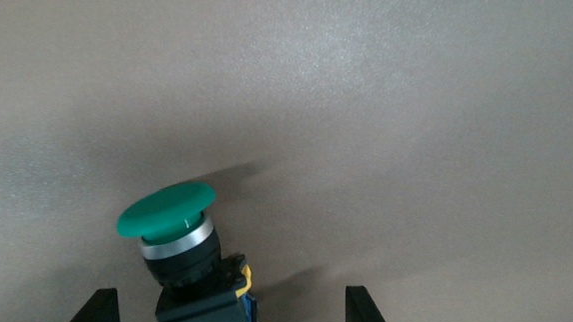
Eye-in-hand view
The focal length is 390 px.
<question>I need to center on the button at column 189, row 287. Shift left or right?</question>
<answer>left</answer>
